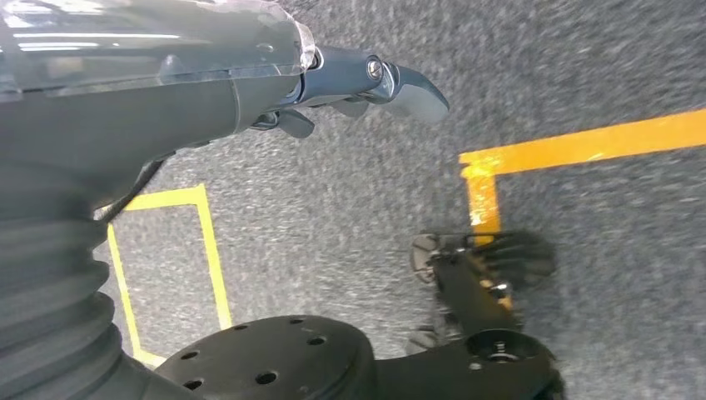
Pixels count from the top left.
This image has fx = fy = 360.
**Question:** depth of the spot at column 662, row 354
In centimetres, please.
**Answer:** 18.4 centimetres

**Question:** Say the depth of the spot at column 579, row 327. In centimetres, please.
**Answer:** 20.2 centimetres

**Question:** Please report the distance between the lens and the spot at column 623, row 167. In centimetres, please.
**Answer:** 17.7 centimetres

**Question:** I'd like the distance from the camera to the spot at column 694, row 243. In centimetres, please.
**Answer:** 16.8 centimetres

